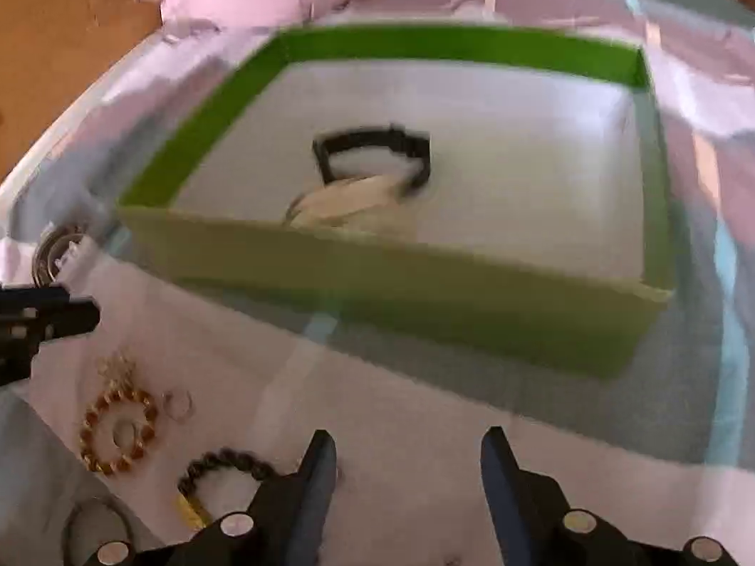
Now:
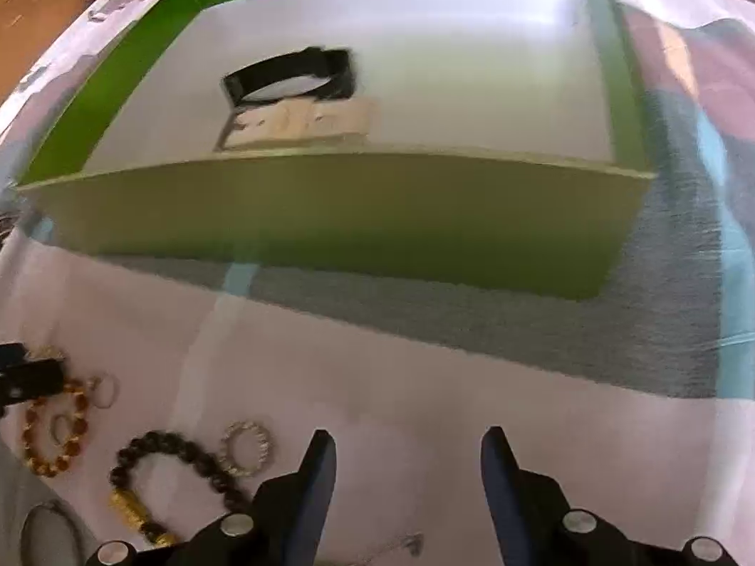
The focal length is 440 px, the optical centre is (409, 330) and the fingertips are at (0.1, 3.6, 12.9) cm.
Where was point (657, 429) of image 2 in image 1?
[653, 487]
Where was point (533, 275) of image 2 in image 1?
[570, 358]
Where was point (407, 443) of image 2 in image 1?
[454, 481]
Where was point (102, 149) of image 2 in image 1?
[191, 188]
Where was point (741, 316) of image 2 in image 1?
[733, 399]
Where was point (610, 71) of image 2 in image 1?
[647, 186]
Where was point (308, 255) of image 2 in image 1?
[384, 317]
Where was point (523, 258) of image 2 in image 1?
[565, 345]
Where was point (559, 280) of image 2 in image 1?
[590, 363]
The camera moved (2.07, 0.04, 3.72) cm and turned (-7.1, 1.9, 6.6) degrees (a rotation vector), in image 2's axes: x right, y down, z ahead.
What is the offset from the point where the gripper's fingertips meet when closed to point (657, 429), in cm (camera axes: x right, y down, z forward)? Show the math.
Same point in image 1: (653, 487)
Lens distortion: too large to triangulate
Depth ≈ 13.3 cm
Right of the camera ≈ 8.7 cm
Down from the camera ≈ 3.5 cm
From the fingertips = (right, down, depth) − fingertips = (8.7, 3.5, 13.3) − (0.1, 3.6, 12.9) = (8.6, -0.1, 0.4) cm
Between the fingers? no
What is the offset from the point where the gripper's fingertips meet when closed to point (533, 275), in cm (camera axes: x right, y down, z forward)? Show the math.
Same point in image 1: (570, 358)
Lens distortion: too large to triangulate
Depth ≈ 14.8 cm
Right of the camera = (x − centre x) × depth / focal length = (533 − 409) × 14.8 / 440 = 4.2 cm
Down from the camera = (y − centre y) × depth / focal length = (275 − 330) × 14.8 / 440 = -1.9 cm
From the fingertips = (right, down, depth) − fingertips = (4.2, -1.9, 14.8) − (0.1, 3.6, 12.9) = (4.1, -5.5, 1.9) cm
Between the fingers? no
